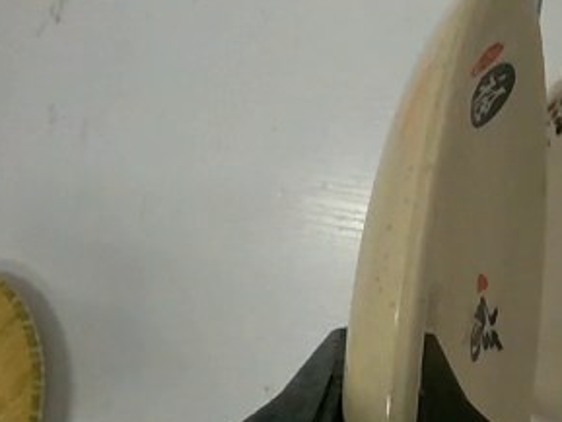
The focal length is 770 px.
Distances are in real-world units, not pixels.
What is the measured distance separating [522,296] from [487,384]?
29 mm

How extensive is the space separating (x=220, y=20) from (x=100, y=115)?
0.122m

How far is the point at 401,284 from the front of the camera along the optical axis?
0.102m

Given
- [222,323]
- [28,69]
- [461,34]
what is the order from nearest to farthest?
[461,34] → [222,323] → [28,69]

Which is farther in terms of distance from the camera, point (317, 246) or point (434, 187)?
point (317, 246)

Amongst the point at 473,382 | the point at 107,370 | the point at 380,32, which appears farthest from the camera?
the point at 107,370

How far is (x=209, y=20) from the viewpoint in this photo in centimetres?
54.0

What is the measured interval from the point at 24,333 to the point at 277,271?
0.697 feet

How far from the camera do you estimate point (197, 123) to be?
1.753 feet

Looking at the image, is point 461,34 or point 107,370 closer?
point 461,34

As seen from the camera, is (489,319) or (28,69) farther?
(28,69)

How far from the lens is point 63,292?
1.936 feet

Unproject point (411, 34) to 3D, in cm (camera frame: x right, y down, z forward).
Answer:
(7.6, -10.3, 44.7)

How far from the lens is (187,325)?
1.697 feet

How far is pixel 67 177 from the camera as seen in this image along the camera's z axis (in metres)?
0.602

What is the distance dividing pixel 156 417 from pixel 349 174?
0.694 ft

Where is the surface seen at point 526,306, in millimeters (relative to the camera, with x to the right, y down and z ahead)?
(70, 27, 213)

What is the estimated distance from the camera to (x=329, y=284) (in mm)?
458

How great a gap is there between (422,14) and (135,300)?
273 millimetres

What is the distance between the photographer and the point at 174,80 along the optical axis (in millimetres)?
551

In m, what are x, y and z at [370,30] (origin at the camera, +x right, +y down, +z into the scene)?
(0.054, -0.109, 0.464)

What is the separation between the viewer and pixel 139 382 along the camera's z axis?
0.537m
